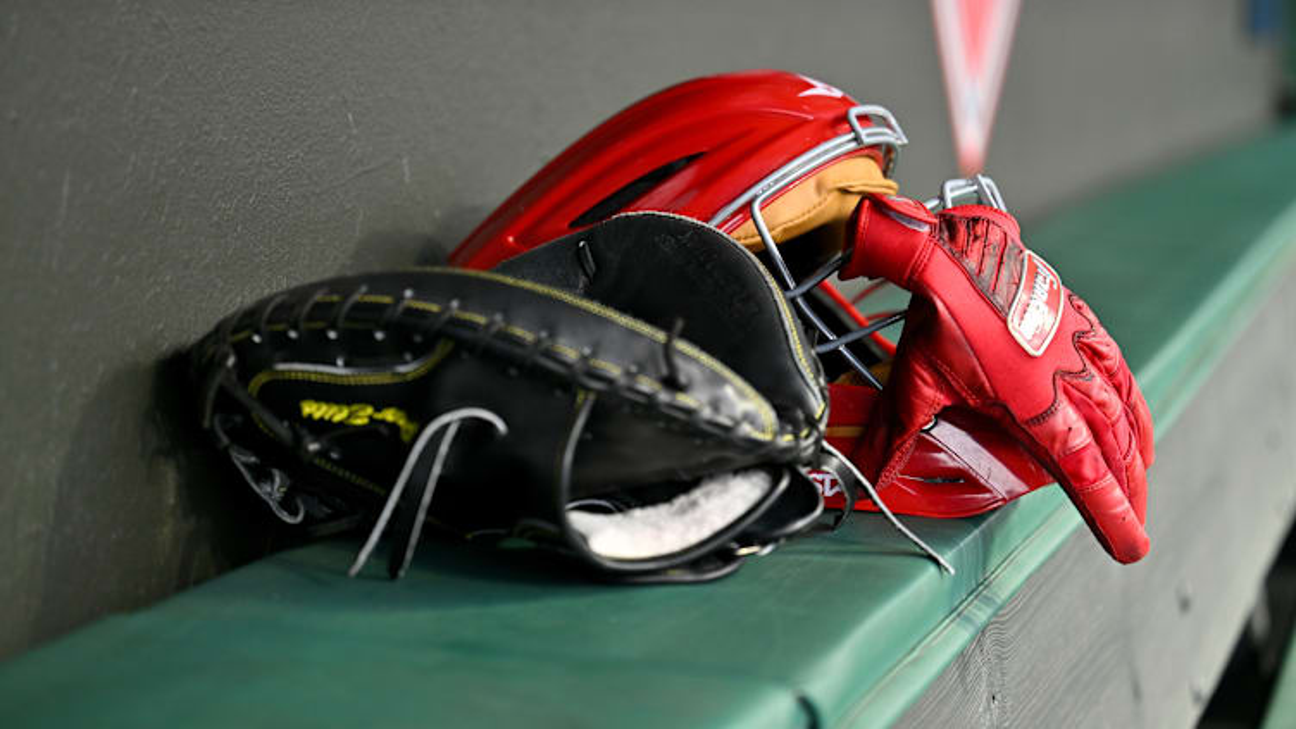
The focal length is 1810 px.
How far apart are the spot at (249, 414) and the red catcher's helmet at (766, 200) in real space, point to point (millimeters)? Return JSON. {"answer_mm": 304}
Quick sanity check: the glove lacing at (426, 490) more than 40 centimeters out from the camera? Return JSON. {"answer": true}
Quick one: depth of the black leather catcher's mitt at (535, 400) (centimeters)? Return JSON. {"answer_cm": 82.3}
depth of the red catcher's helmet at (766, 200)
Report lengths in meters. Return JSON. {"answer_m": 0.994}
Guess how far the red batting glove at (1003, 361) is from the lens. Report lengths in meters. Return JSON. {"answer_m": 0.904}
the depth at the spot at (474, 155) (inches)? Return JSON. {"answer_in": 47.2}
